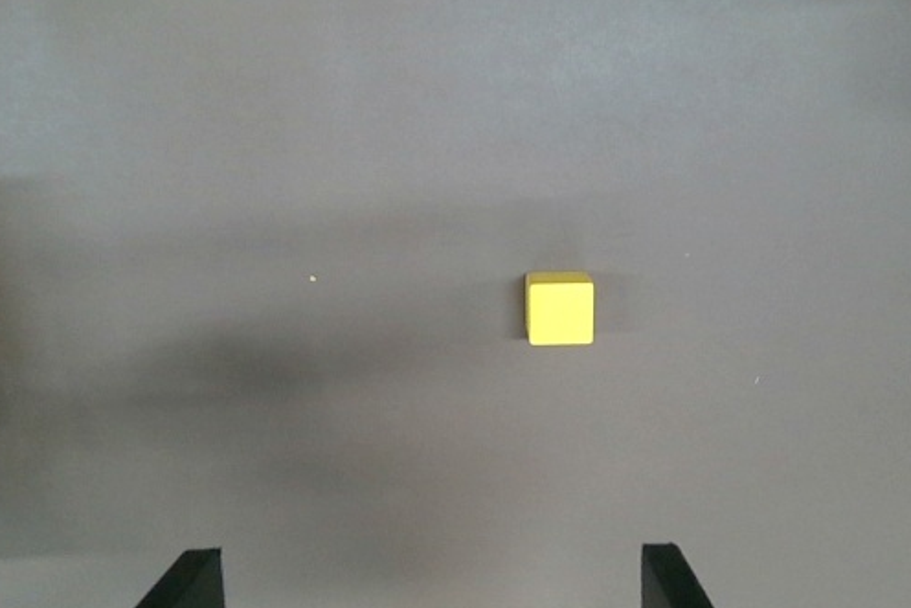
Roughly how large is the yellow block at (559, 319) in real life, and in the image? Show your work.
Physical size ≈ 5.8 cm
Edges: (559, 272), (559, 346)
Apparent size = 346 − 272 = 74 px
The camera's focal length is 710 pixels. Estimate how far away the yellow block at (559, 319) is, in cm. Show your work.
Distance = focal length × physical size / apparent size = 710 × 5.8 / 74 = 55.6 cm
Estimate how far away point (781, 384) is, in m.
0.616
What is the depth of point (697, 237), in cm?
58.5
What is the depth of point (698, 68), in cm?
55.3
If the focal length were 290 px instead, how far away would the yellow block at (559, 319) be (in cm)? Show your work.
Distance = focal length × physical size / apparent size = 290 × 5.8 / 74 = 22.7 cm
